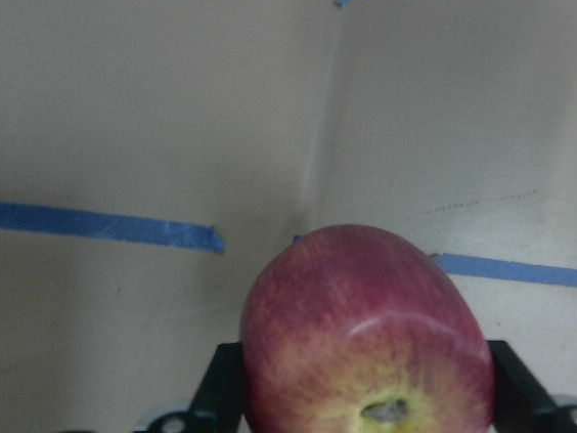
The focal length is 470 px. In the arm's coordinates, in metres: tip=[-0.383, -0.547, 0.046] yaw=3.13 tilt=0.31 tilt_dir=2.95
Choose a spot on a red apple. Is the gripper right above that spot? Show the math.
Red apple: at (362, 340)
Spot straight below the gripper: (359, 359)
Gap right in the image ~ -0.006 m
Gap up in the image ~ 0.018 m
Image right, in the arm's axes = (cos(yaw), sin(yaw)) = (cos(3.13), sin(3.13)) = (-1.000, 0.012)
Image up, in the arm's axes = (-sin(yaw), cos(yaw)) = (-0.012, -1.000)
Move = gap right * image right + gap up * image up = -0.006 * (-1.000, 0.012) + 0.018 * (-0.012, -1.000) = (0.006, -0.018) m
Target = tip + move = (-0.383, -0.547) + (0.006, -0.018) = (-0.377, -0.565) m
Length of the move = sqrt(0.006**2 + (-0.018)**2) = 0.019 m
Lined up (within 0.02 m)? 0.019 < 0.02, so yes
